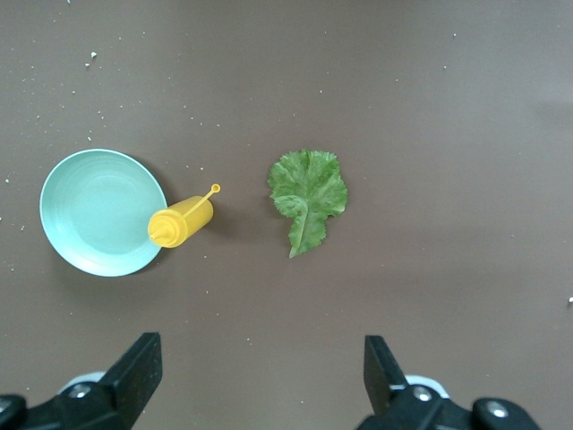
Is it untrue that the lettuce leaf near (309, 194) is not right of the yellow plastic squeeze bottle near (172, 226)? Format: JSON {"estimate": "yes"}
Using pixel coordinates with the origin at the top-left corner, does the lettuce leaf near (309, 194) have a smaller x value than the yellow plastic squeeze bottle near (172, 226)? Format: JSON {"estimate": "no"}
